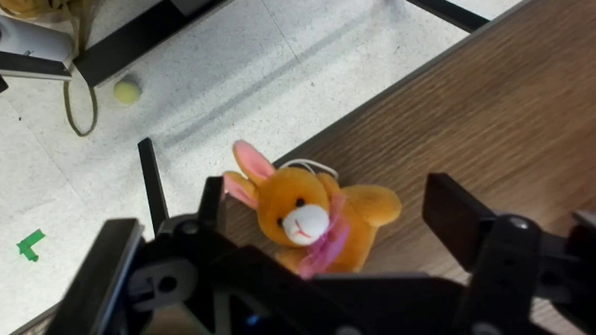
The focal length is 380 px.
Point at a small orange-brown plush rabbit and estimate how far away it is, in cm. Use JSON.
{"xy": [321, 218], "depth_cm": 16.9}
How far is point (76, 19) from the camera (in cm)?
86.8
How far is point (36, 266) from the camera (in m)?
0.995
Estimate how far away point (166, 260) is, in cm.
10.0
